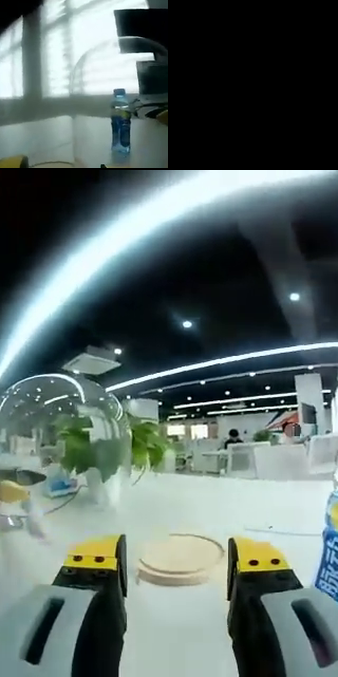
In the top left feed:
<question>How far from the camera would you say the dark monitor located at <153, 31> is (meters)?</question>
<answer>1.04 metres</answer>
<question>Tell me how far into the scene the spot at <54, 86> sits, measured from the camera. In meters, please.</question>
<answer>2.31 metres</answer>
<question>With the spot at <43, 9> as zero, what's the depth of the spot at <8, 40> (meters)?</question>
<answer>0.77 metres</answer>
